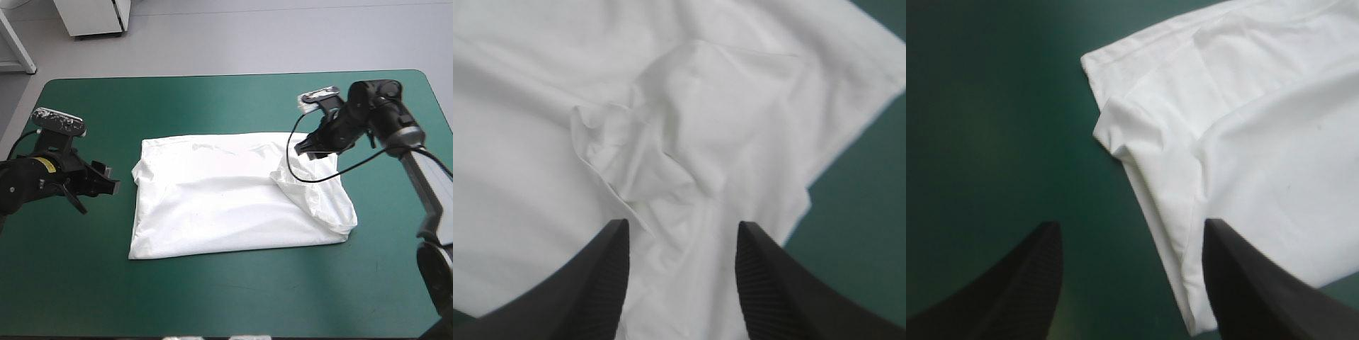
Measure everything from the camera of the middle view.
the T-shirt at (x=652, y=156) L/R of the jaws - Left.
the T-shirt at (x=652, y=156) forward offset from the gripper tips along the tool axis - 5.1 inches.
